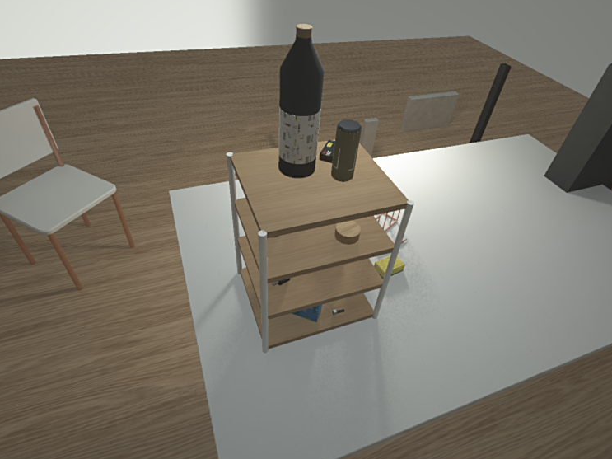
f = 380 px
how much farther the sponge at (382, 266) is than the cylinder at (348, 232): 12.8 inches
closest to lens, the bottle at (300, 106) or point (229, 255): The bottle at (300, 106)
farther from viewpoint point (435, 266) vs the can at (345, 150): Point (435, 266)
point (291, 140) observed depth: 32.5 inches
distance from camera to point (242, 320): 44.1 inches
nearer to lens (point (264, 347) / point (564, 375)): Point (264, 347)
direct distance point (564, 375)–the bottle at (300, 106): 80.4 inches
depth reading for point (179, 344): 76.9 inches
